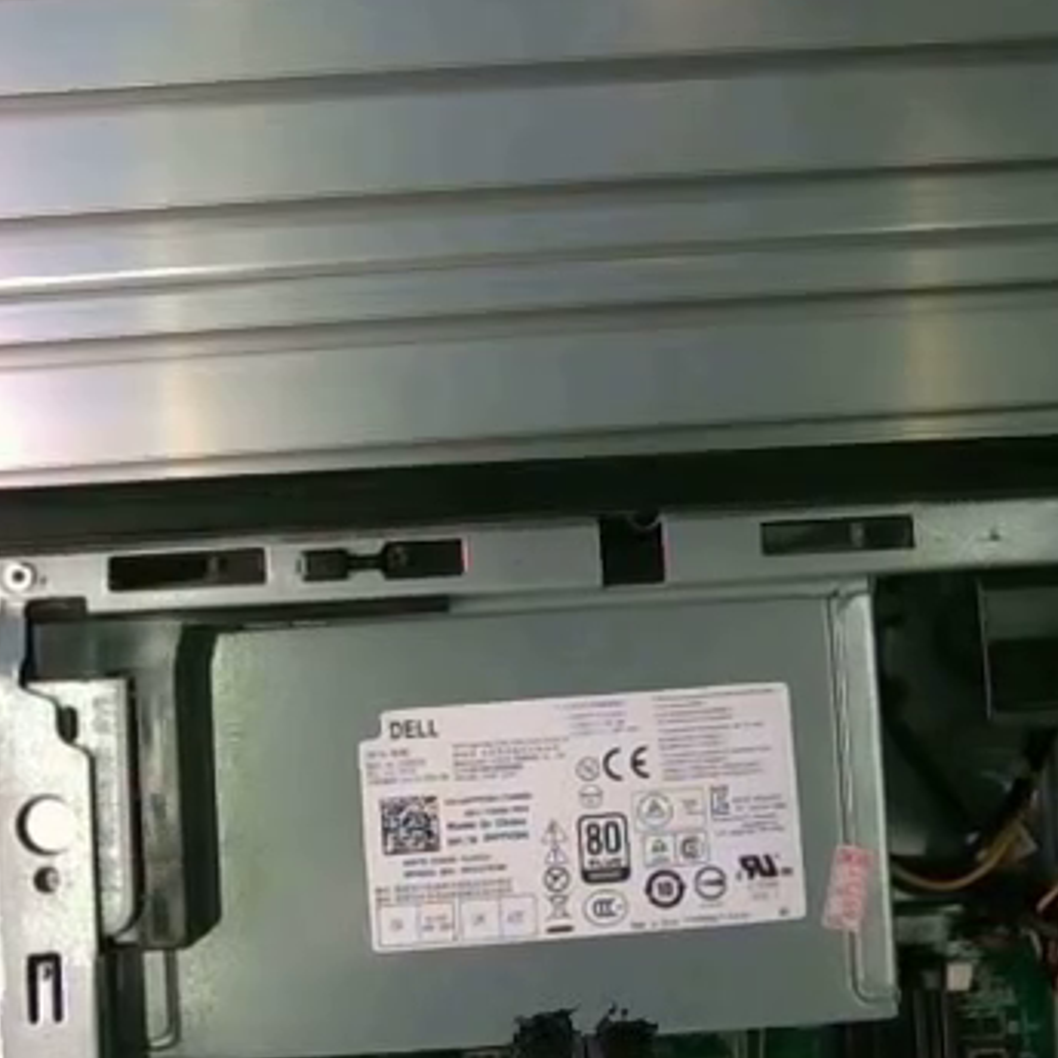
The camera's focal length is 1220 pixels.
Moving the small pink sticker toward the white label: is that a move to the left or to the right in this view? left
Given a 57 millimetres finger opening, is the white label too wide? No.
